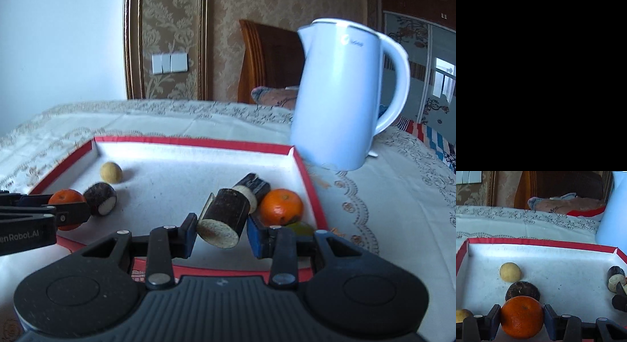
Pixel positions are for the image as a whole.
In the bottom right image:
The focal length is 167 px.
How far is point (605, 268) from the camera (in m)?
0.306
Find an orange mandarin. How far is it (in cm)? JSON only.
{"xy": [521, 317], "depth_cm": 13.2}
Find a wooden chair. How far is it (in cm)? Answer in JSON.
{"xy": [557, 176], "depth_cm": 127.9}
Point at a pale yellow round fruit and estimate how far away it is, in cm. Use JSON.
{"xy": [510, 272], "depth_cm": 22.6}
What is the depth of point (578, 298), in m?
0.230
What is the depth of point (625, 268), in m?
0.302
